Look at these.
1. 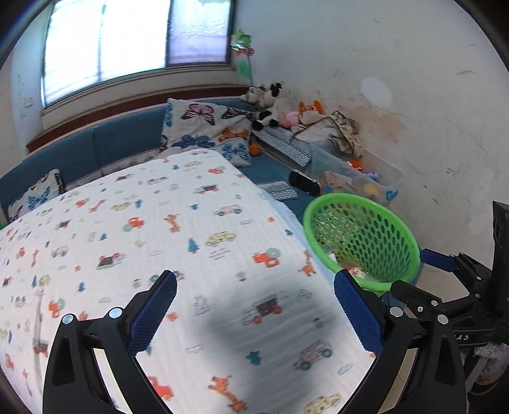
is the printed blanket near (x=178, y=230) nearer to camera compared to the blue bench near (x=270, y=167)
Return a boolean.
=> True
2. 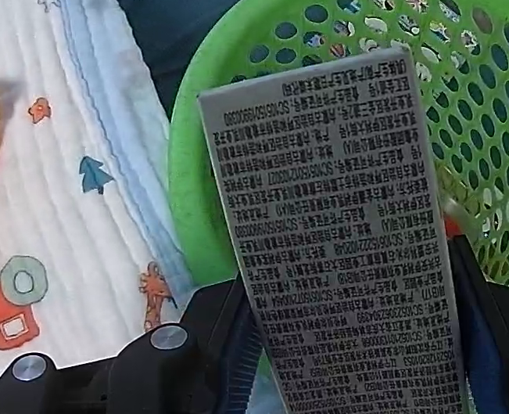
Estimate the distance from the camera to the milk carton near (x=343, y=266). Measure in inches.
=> About 3.6 in.
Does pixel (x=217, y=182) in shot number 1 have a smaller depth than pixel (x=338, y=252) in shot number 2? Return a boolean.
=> False
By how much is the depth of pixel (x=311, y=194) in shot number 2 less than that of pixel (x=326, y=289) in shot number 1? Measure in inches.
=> 6.6 in.
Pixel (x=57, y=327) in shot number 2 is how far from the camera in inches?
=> About 6.7 in.
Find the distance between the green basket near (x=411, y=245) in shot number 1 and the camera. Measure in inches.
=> About 12.8 in.
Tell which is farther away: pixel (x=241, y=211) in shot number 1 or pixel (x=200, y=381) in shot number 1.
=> Pixel (x=241, y=211) in shot number 1.
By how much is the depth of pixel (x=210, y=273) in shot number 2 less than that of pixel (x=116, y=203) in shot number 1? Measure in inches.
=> 7.4 in.
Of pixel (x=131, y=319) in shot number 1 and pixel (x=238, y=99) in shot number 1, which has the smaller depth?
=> Pixel (x=131, y=319) in shot number 1.
